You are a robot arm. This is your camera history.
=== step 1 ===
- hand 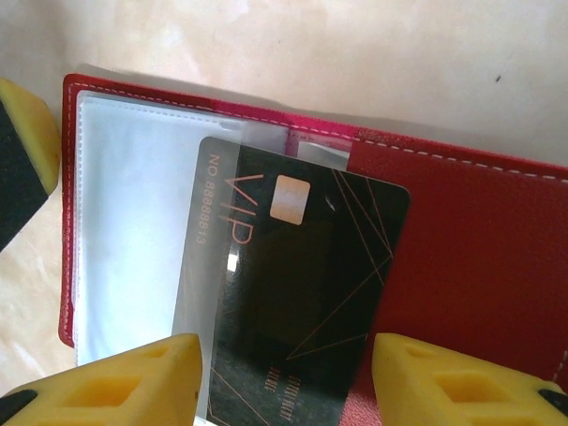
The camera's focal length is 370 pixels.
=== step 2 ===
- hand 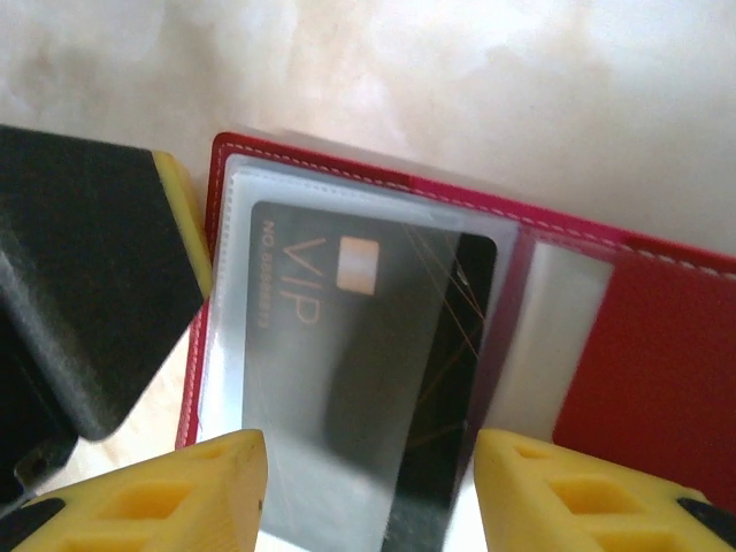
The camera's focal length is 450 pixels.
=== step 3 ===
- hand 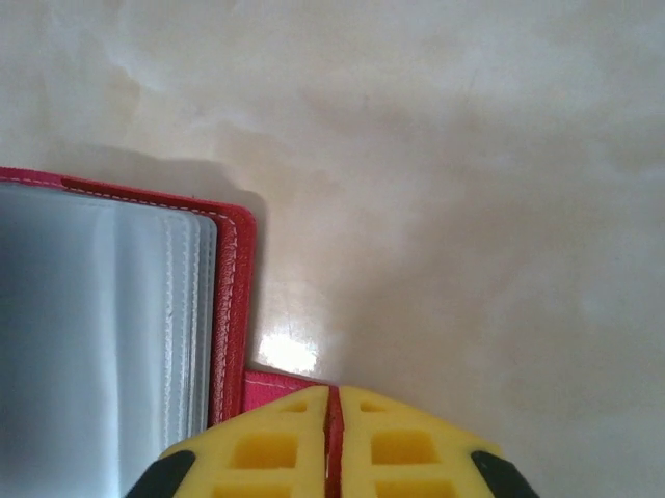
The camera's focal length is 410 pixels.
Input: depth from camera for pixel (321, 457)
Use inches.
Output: 2.5 inches.
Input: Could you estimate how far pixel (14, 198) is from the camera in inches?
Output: 3.6 inches.
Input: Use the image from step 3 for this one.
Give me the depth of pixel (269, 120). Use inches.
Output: 3.6 inches.
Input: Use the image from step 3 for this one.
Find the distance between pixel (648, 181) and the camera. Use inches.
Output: 2.9 inches.
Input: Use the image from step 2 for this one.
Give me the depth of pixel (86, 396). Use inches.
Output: 3.3 inches.
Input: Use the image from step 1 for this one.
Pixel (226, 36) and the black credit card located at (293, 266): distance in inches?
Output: 2.6 inches.
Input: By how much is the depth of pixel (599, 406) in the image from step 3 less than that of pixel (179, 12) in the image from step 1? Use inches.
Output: 1.0 inches.
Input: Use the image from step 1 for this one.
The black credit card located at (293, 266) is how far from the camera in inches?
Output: 3.8 inches.
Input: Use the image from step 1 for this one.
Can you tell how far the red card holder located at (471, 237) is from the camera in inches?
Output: 3.2 inches.
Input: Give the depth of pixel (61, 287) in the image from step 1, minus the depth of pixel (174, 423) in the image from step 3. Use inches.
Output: 2.4 inches.
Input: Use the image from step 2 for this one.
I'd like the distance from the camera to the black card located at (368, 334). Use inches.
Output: 4.1 inches.
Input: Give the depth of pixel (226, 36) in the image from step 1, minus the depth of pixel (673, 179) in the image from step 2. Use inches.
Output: 1.0 inches.
